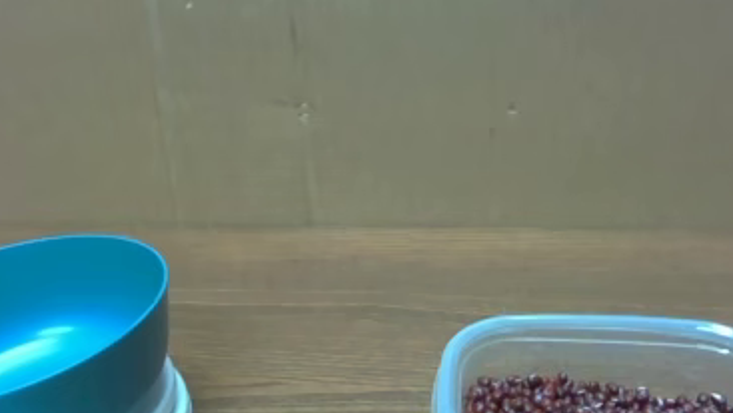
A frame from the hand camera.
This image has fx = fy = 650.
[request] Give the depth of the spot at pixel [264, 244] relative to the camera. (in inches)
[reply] Its depth is about 24.6 inches.
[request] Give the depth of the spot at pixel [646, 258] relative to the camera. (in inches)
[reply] Its depth is about 21.7 inches.
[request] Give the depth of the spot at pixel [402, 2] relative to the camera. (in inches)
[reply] Its depth is about 22.4 inches.
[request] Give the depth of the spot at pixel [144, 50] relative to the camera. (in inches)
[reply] Its depth is about 24.5 inches.
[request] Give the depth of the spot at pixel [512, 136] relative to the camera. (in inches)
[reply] Its depth is about 23.4 inches.
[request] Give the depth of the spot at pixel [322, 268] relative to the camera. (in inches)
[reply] Its depth is about 22.3 inches.
